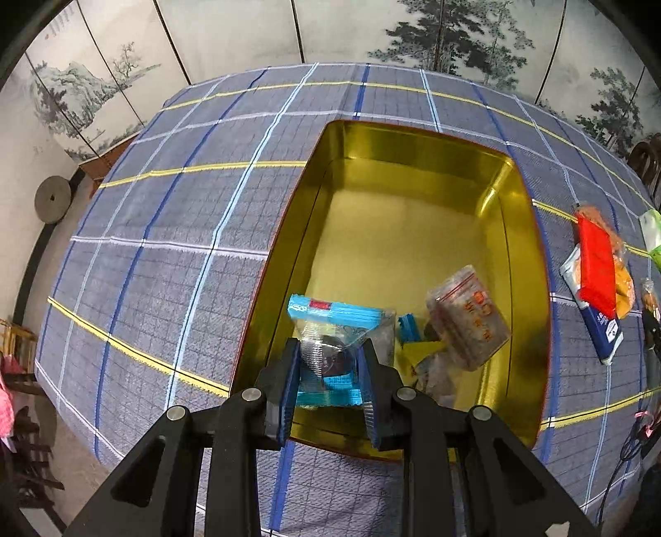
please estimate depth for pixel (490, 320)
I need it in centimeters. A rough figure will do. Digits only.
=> 12
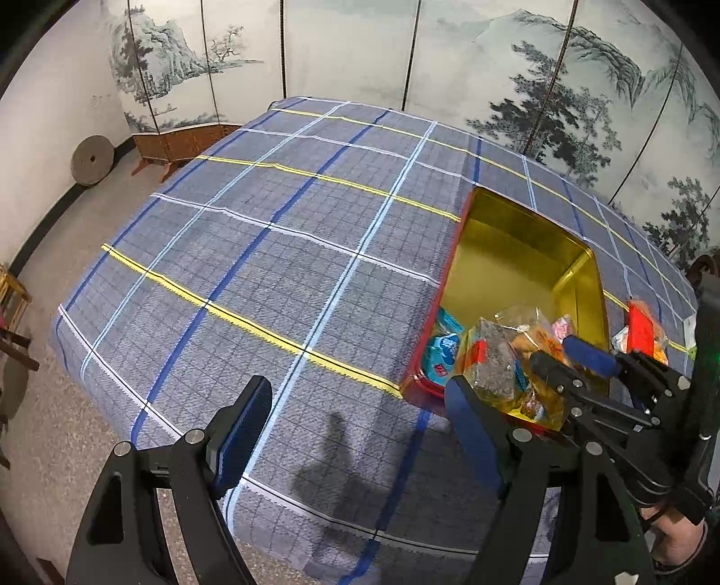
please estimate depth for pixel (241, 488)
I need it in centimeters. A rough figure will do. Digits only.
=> 15
